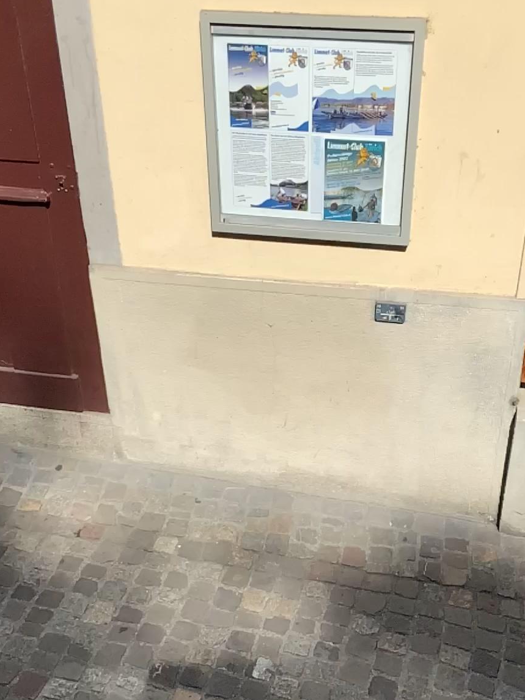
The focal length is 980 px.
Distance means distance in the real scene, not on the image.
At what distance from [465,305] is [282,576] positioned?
4.10ft

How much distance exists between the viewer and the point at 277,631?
3.51 meters

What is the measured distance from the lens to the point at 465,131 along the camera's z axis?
318 cm

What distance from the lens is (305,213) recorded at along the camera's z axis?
11.3 ft

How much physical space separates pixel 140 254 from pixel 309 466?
43.4 inches

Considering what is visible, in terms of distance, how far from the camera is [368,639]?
349cm

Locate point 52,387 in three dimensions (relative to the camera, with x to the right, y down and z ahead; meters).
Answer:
(-0.87, 0.16, 4.09)

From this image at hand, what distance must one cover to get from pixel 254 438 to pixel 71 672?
1190 millimetres

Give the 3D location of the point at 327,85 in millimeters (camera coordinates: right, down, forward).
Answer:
(211, -849, 3206)

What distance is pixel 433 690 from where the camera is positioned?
130 inches

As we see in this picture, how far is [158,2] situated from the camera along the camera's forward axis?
3.19 metres

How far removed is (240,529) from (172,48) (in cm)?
185

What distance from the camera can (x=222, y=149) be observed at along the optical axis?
339 centimetres

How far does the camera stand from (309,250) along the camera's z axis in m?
3.51

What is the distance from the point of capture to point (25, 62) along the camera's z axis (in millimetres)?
3383

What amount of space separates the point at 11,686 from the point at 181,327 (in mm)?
1442

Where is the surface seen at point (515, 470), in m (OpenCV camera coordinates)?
(0.98, 0.47, 3.74)

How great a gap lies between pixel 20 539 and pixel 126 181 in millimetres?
1469
